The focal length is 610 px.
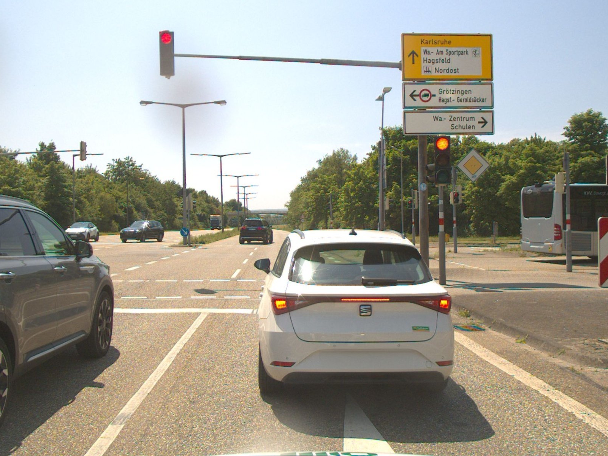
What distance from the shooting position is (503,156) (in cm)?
5717

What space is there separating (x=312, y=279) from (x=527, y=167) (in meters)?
44.5

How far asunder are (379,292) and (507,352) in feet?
10.2

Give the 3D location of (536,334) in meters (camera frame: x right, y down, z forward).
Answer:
(2.96, 1.30, 7.87)

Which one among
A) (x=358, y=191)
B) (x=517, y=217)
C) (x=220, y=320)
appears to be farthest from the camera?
(x=358, y=191)

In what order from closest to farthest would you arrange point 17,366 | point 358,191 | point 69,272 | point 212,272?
point 17,366 → point 69,272 → point 212,272 → point 358,191

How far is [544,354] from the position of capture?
7.11m

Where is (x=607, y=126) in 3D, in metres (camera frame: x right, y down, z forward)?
(27.64, -8.86, 56.31)

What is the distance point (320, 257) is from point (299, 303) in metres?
0.42

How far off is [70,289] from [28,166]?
7724cm

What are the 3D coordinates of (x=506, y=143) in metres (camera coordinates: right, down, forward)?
(21.73, -8.62, 66.15)

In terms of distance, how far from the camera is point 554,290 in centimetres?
1260

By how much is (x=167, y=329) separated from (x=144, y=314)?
63.2 inches

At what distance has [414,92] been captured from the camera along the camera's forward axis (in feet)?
55.7

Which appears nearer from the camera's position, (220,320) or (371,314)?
(371,314)

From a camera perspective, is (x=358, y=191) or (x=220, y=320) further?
(x=358, y=191)

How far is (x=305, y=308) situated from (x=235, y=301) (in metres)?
7.42

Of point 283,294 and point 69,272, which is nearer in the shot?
point 283,294

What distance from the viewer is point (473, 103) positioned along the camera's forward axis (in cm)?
1716

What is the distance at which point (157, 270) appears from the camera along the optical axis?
19849mm

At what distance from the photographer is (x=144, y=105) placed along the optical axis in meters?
40.2

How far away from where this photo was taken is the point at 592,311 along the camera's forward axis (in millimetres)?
9704

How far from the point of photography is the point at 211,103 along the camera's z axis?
40.4 metres
